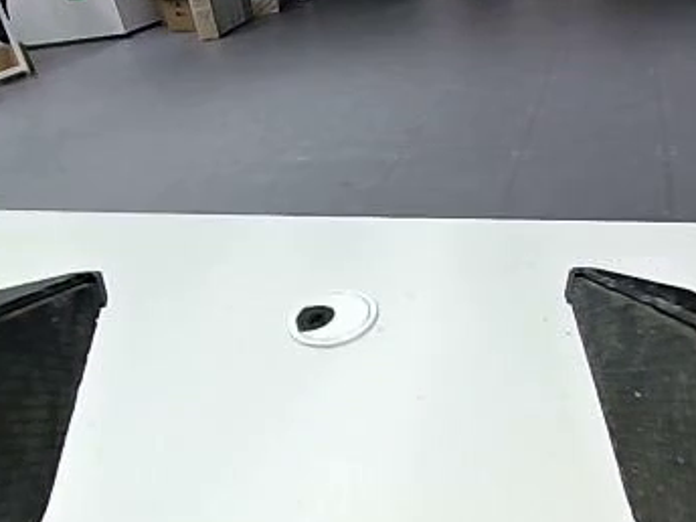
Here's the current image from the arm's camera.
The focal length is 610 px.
The spot at pixel 284,520 is how far from the camera?
I'd estimate 0.277 meters.
Tell me the distance from the viewpoint to the spot at pixel 177,454.
Looks like 0.322 meters.
What is the depth value of the spot at pixel 17,363?
I'd estimate 0.076 meters.
0.9 meters: is the spot at pixel 205,320 farther than that from the camera? (Y/N)
N.
